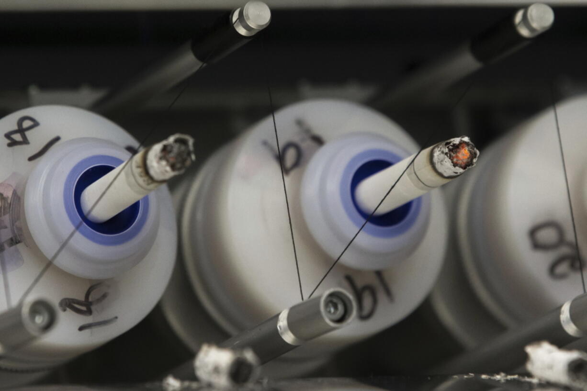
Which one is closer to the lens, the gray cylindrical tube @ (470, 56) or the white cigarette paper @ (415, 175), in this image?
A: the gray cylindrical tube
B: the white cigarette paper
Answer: B
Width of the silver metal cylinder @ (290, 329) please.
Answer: 0.007 m
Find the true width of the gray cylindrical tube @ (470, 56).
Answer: 0.007 m
